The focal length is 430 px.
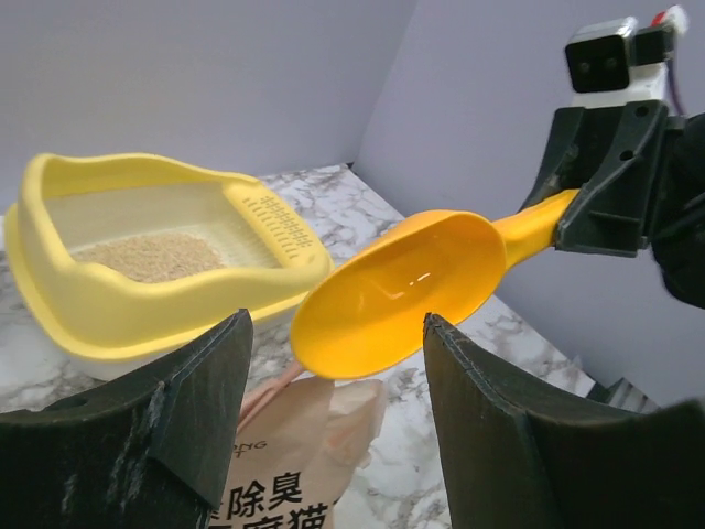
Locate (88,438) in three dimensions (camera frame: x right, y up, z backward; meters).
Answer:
(-0.037, -0.023, -0.059)

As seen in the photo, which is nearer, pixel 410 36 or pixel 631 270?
pixel 631 270

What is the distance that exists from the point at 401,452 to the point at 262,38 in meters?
0.65

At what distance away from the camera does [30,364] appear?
0.46 metres

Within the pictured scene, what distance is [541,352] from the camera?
777 millimetres

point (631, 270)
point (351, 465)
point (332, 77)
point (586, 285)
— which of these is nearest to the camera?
point (351, 465)

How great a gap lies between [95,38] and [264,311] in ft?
1.33

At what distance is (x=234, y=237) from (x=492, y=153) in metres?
0.52

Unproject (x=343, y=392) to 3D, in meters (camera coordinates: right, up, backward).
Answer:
(-0.010, -0.104, -0.364)

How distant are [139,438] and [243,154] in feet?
2.66

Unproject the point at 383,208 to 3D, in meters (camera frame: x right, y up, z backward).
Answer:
(0.063, 0.135, -0.957)

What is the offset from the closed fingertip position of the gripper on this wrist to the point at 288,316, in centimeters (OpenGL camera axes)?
(-8.9, -4.8, -46.1)

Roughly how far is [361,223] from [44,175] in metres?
0.55

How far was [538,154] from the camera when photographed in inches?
30.74

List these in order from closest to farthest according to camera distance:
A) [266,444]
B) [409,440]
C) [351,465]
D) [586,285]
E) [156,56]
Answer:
[266,444] → [351,465] → [409,440] → [156,56] → [586,285]

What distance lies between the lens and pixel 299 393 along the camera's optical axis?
24.9cm

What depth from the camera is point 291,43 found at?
73.1 centimetres

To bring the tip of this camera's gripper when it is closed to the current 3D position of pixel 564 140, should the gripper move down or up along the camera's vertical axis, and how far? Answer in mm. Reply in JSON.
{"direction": "up", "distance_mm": 110}

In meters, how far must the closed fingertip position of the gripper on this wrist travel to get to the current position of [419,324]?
0.08

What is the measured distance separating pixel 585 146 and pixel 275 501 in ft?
1.04

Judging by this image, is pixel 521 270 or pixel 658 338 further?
pixel 521 270

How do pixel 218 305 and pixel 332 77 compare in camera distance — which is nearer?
pixel 218 305

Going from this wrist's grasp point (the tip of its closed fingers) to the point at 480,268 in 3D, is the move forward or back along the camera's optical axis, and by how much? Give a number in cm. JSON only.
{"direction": "forward", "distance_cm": 7.1}

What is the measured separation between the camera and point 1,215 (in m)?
0.59

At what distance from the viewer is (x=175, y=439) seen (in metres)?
0.09

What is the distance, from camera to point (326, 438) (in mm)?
280

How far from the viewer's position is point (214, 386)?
109mm
